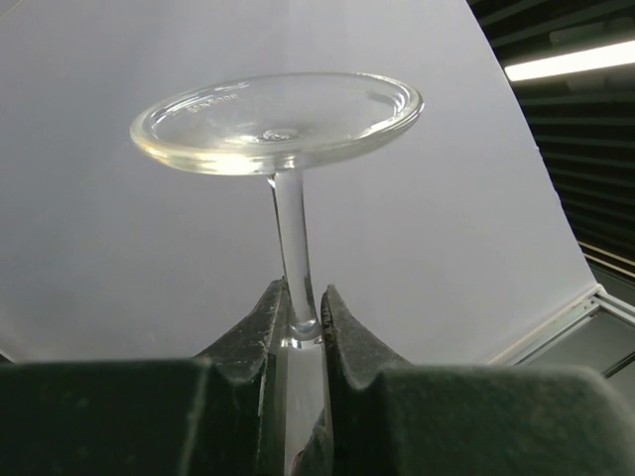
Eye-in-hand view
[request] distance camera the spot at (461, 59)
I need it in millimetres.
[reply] around 631 mm
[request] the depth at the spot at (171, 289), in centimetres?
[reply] around 69.5 cm
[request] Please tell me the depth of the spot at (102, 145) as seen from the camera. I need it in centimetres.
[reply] around 61.7 cm
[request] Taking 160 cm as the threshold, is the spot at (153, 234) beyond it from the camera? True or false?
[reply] false
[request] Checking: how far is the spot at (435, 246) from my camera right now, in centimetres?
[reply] around 73.6 cm
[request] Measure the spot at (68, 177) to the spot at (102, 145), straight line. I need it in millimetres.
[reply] around 77 mm
